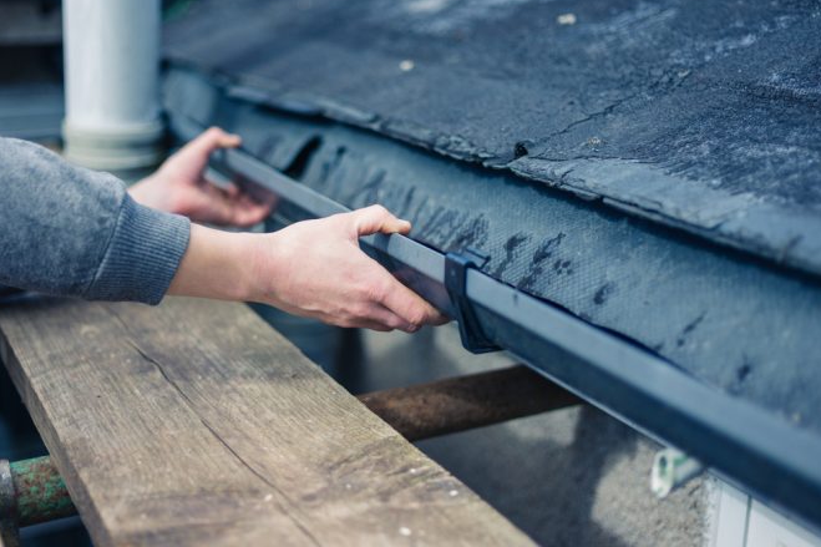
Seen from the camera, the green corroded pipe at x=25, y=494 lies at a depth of 98 cm.
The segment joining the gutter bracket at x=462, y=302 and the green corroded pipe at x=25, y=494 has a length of 34 cm.
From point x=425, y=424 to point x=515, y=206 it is 21 cm.
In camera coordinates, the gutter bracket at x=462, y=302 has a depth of 96 cm.
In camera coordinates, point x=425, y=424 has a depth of 110 cm.
